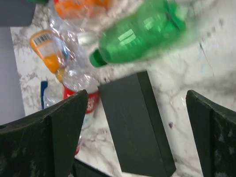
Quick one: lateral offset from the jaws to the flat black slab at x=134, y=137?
That's 0.6 cm to the left.
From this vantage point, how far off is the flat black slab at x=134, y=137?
That's 27.0 cm.
